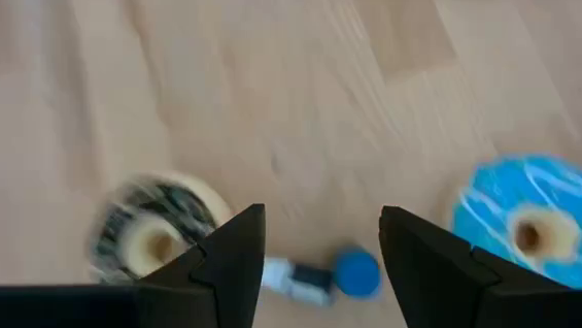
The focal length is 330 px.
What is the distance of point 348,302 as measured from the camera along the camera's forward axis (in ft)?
0.618

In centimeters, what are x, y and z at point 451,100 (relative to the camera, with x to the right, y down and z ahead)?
(9.8, -3.9, 20.2)

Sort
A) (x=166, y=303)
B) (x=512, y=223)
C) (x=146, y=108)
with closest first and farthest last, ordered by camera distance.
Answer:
(x=166, y=303), (x=512, y=223), (x=146, y=108)

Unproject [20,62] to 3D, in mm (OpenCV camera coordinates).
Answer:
(-193, -72, 231)

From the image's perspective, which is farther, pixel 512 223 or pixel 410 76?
pixel 410 76

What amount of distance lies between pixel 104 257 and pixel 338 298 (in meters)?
0.131

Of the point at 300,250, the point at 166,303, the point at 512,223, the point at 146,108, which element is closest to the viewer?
the point at 166,303

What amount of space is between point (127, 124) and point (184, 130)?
0.040 m

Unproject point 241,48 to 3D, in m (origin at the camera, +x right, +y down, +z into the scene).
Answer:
(-0.033, -0.076, 0.219)

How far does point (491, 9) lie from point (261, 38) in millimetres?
150

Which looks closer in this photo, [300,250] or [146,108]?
[300,250]

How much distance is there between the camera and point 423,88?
0.672 feet

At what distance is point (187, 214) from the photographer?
179 millimetres

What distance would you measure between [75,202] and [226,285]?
0.637 feet

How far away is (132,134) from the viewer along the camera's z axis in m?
0.216

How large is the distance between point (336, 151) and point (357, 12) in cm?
9.4

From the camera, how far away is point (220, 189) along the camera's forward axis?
0.205 meters

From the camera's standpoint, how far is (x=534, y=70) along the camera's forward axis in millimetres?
201

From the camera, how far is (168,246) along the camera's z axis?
0.593 ft

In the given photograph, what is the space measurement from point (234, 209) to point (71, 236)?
10.6 cm

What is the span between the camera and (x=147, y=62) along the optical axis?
0.223 m

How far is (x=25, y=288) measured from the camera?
0.114 feet

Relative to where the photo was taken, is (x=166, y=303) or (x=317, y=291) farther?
(x=317, y=291)
